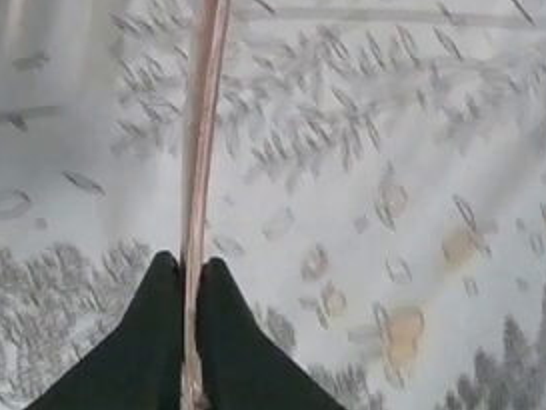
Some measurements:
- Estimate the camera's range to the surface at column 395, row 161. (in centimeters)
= 19.7
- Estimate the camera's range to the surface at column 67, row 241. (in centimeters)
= 16.7
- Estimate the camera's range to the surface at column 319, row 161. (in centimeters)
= 18.7
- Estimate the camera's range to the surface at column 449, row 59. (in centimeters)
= 19.2
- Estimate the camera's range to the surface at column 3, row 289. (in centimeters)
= 16.5
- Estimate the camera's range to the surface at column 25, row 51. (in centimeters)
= 14.7
